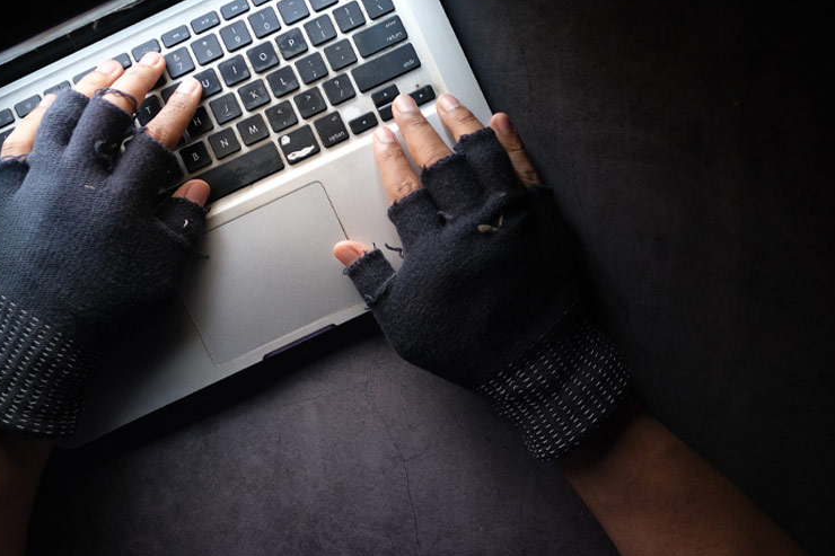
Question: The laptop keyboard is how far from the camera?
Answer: roughly 500 millimeters

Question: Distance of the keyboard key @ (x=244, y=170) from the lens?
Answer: roughly 500 millimeters

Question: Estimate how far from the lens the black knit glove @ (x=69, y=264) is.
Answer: roughly 487 millimeters

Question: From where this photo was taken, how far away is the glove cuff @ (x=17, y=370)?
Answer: roughly 487 millimeters

